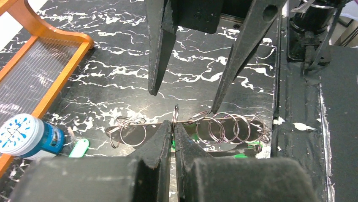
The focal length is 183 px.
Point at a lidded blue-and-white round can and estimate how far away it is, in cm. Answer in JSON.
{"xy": [25, 137], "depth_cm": 27.0}
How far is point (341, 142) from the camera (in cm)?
26.2
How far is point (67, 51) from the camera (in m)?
0.433
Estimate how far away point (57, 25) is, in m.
0.522
